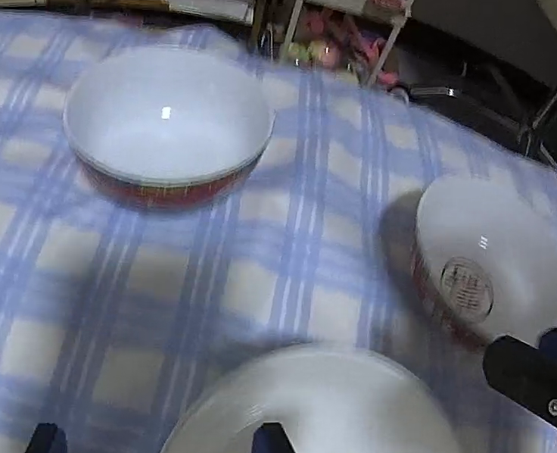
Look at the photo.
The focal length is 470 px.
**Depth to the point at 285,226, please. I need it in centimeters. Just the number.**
26.6

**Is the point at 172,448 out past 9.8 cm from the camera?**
yes

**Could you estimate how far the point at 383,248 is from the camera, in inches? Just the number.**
11.2

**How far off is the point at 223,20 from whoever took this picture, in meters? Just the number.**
0.962

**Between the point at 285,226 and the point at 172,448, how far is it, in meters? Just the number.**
0.149

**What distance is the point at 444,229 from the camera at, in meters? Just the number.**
0.285

